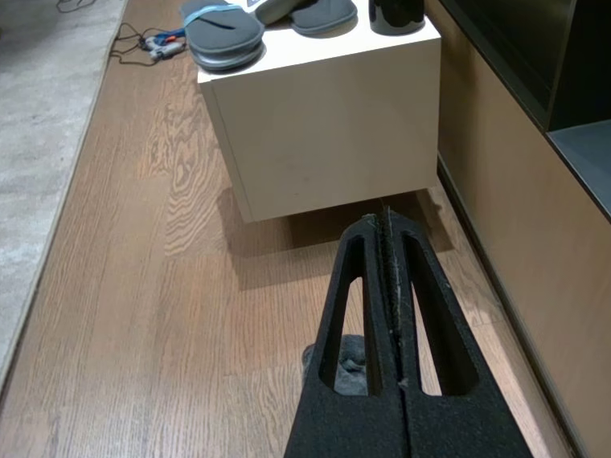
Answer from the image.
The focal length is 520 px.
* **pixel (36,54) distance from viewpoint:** 194.8 centimeters
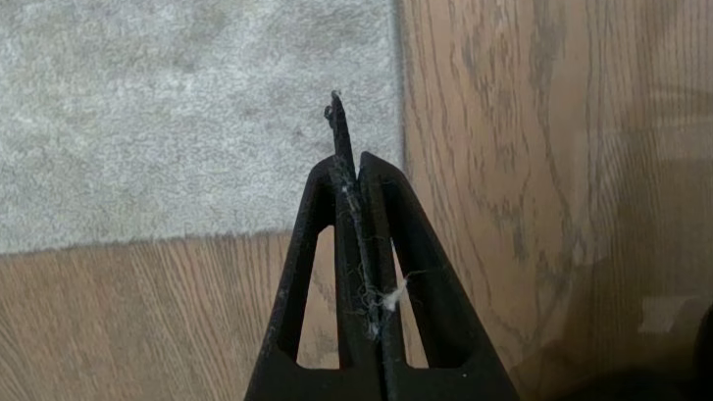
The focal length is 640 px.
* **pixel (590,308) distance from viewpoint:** 55.0 centimeters
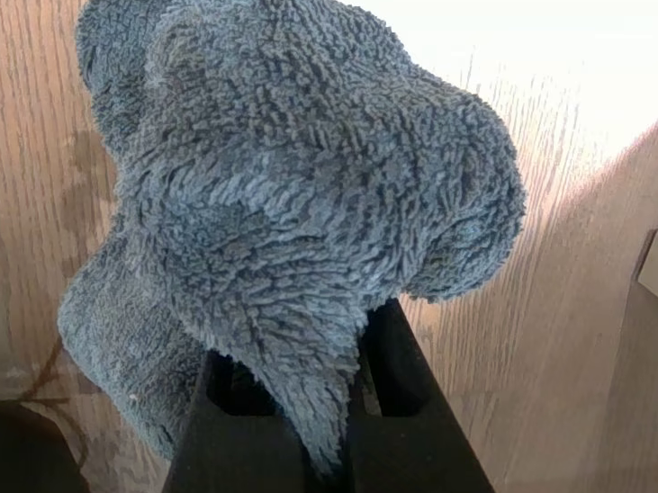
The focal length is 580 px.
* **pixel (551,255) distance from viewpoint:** 57.5 centimeters
